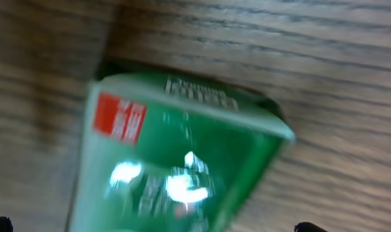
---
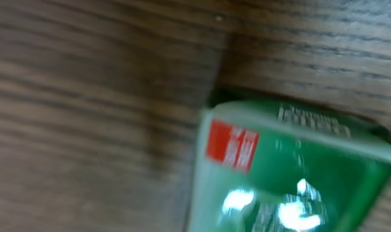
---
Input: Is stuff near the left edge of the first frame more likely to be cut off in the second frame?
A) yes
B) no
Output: B)
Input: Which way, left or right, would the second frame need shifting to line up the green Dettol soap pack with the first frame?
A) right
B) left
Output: B)
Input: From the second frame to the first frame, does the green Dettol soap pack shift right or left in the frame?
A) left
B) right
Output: A)
